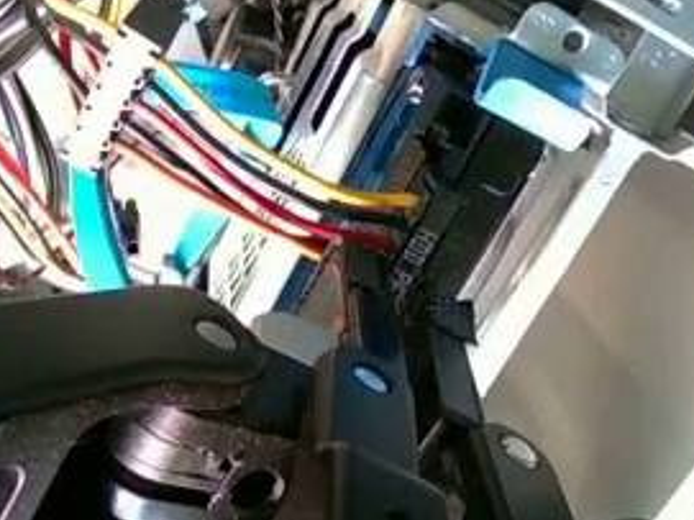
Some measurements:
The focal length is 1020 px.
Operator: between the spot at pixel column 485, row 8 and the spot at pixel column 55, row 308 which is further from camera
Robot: spot at pixel column 485, row 8
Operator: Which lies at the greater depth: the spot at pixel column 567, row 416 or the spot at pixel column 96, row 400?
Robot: spot at pixel column 567, row 416
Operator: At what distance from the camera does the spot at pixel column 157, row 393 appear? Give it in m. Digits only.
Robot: 0.099
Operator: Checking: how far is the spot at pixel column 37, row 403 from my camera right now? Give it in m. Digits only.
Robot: 0.086
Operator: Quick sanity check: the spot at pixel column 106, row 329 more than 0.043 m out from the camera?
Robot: yes
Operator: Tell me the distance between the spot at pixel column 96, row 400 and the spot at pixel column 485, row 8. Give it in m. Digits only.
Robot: 0.094
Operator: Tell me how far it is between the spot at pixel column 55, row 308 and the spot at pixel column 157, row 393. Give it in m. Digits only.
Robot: 0.013
